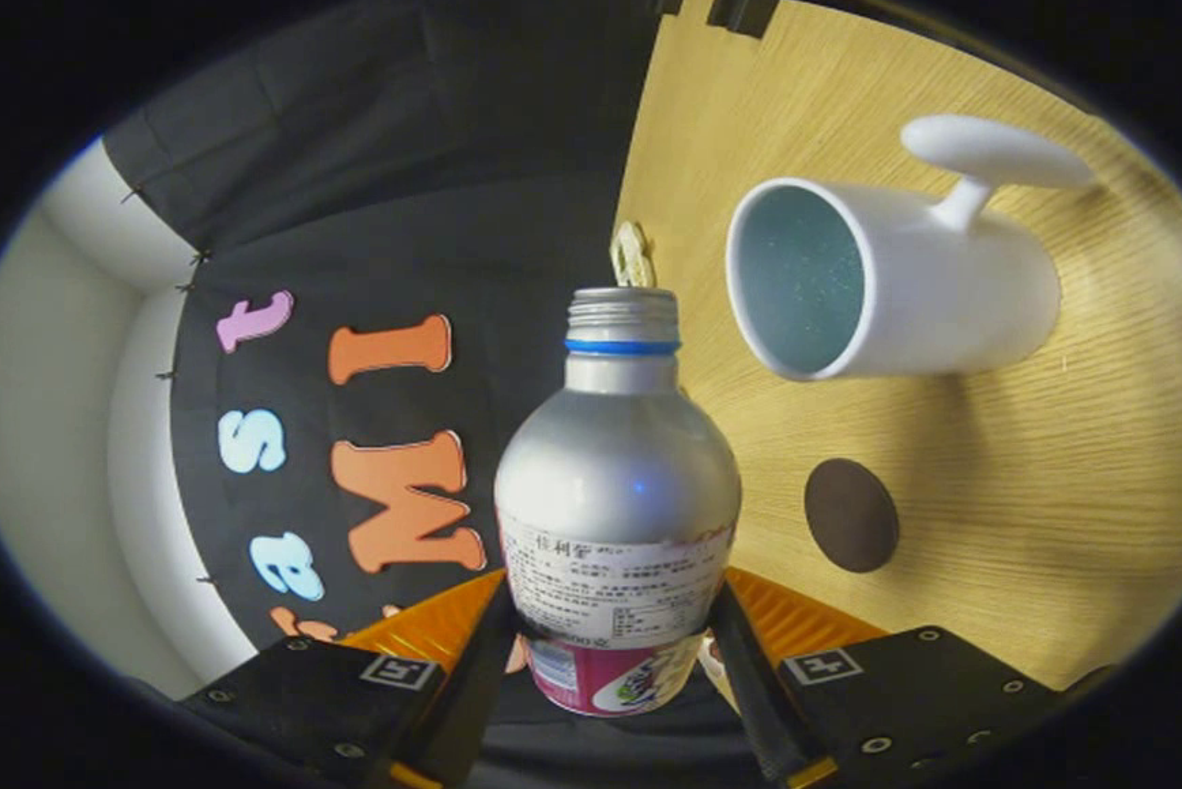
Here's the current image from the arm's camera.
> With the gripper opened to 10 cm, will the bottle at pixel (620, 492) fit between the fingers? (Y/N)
Y.
